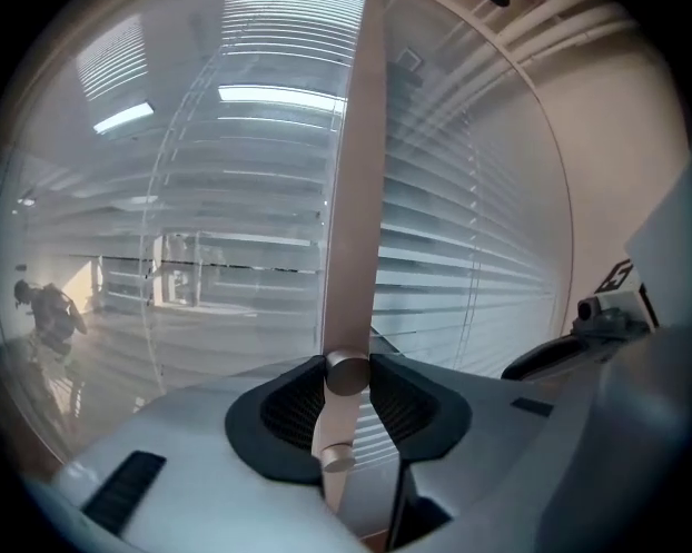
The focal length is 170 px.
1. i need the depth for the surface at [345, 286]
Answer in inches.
4.1 inches
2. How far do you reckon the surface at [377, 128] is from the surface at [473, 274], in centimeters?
22.0 centimeters
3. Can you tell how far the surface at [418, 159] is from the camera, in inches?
6.5 inches
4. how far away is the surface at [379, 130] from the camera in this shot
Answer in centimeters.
9.7 centimeters
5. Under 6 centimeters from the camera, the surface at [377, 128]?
No
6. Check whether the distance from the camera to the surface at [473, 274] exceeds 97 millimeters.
Yes
